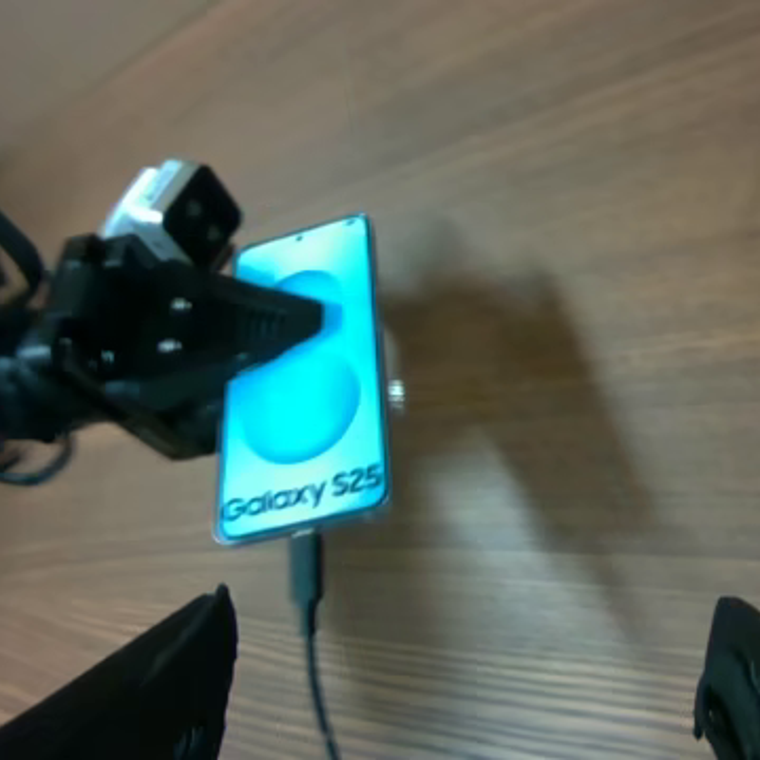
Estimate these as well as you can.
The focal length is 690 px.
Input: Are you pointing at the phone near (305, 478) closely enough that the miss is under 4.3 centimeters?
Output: No
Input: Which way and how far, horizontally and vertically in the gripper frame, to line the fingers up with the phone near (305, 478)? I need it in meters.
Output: left: 0.061, down: 0.066
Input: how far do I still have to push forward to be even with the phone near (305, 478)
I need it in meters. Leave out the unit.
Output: 0.141
